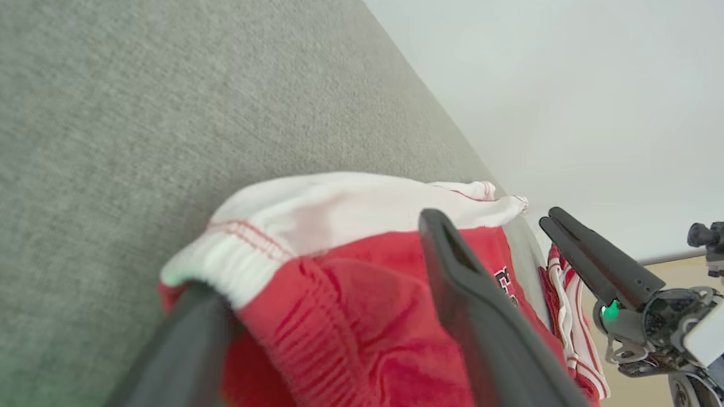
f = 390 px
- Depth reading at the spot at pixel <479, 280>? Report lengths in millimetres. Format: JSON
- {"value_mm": 77}
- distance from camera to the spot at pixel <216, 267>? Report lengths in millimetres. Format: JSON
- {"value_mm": 75}
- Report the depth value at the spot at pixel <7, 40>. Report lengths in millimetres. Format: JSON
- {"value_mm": 70}
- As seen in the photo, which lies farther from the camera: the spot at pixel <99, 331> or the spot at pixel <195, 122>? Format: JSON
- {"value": "spot at pixel <195, 122>"}
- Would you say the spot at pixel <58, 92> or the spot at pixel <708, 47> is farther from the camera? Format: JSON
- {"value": "spot at pixel <708, 47>"}
